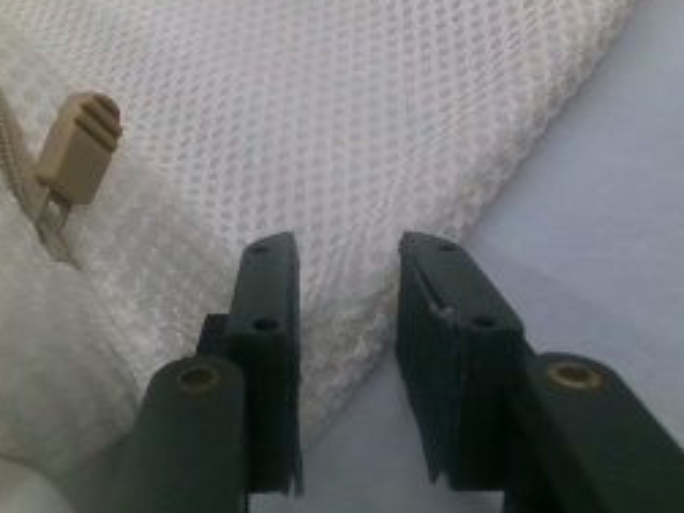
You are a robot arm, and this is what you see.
pixel (532, 274) depth (from camera):
5 in
pixel (391, 484) or pixel (489, 361) farther away:
pixel (391, 484)
camera-to-pixel (344, 446) distance:
4 in
pixel (366, 107) vs pixel (617, 484) farther:
pixel (366, 107)
pixel (560, 47) depth from viewpoint:
5 in
